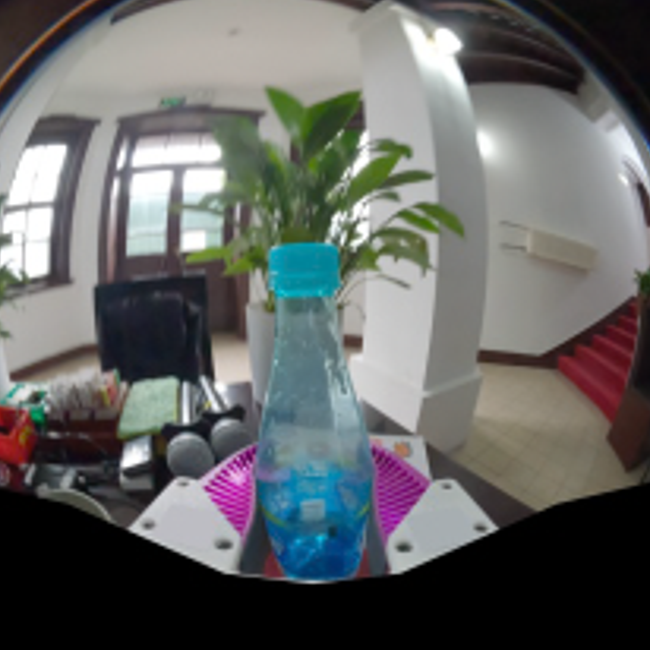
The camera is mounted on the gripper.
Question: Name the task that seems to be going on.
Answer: Grasping a plastic bottle

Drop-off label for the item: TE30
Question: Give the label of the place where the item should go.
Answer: The item should go to the place labelled TE30.

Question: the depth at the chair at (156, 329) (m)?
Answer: 0.70 m

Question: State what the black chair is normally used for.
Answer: It is normally used for sitting on.

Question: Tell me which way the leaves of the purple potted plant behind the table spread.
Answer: The plant's leaves are green, not purple, and they spread upward and out to the sides.

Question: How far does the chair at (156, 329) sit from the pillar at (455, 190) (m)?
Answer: 1.19 m

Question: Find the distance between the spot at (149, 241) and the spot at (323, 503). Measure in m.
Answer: 3.67 m

